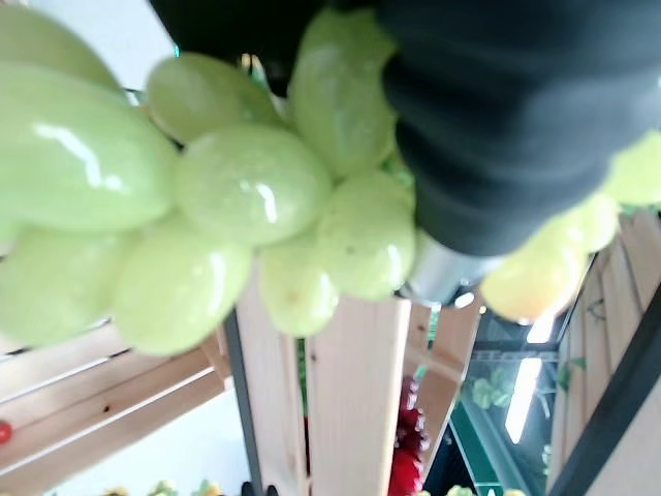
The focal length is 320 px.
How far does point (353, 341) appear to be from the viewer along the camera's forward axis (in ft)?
0.601

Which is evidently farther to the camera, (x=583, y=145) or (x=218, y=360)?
(x=218, y=360)

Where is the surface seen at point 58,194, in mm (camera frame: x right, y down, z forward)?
(-52, -13, 59)

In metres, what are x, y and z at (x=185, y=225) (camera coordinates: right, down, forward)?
(-0.036, -0.010, 0.076)

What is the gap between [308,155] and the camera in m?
0.076

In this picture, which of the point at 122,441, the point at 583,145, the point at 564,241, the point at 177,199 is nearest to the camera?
the point at 583,145

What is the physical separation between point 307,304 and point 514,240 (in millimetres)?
56

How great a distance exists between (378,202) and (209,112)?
0.047m

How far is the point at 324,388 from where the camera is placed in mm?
218

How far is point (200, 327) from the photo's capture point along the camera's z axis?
0.082m

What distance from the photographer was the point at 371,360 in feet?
0.586

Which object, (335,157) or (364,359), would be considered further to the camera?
(364,359)

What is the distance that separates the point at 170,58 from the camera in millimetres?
81

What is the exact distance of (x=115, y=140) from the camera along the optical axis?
0.062 metres

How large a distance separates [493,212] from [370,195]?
29mm

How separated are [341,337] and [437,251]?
122mm

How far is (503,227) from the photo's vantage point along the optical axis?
0.064 metres

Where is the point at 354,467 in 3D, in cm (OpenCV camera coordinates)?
(1.2, 14.6, 23.5)

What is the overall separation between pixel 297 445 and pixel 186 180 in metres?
0.252

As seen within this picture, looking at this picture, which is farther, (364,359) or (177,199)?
(364,359)

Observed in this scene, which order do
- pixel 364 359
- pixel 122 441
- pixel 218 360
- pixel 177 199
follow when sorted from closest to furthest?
pixel 177 199 → pixel 364 359 → pixel 122 441 → pixel 218 360

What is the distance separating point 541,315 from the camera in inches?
4.04

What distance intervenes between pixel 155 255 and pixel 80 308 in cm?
2.1
